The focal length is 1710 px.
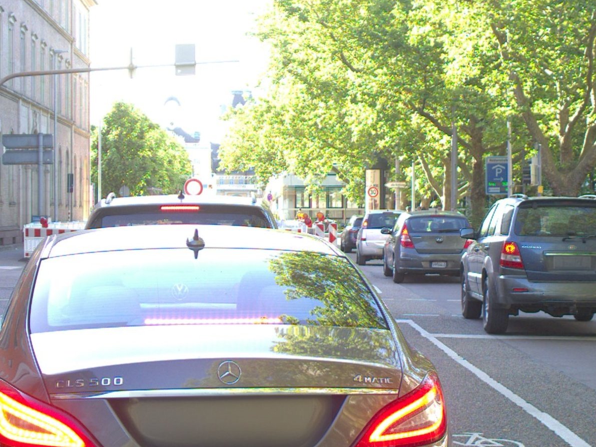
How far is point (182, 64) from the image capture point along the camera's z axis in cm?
4782

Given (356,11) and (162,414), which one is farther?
(356,11)

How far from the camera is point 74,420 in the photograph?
5.68m

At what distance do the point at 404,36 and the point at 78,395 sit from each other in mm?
59954

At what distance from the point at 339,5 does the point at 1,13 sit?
16.8 m

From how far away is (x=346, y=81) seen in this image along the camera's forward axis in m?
72.0

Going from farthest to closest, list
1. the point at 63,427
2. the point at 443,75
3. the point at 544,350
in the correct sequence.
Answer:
1. the point at 443,75
2. the point at 544,350
3. the point at 63,427

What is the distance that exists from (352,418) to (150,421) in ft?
2.22

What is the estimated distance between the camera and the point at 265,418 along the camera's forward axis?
5.70 meters

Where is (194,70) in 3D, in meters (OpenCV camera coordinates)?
(-2.90, -4.25, 47.92)

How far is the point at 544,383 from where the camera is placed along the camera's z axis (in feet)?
50.6

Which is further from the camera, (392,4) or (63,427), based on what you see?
(392,4)

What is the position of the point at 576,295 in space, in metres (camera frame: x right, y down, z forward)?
(3.30, 0.84, 20.37)

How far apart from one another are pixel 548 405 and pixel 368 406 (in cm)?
797

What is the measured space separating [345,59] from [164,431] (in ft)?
232

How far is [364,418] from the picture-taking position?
579 cm

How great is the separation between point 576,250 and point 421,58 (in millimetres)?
47815

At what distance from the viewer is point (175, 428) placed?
18.7ft

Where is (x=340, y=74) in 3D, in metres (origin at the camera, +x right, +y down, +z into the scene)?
(1.81, -6.32, 73.32)

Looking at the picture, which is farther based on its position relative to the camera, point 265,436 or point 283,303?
point 283,303

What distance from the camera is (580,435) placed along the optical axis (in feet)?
38.6

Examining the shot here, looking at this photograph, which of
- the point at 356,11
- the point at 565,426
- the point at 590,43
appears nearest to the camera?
the point at 565,426

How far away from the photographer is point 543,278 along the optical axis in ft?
67.2
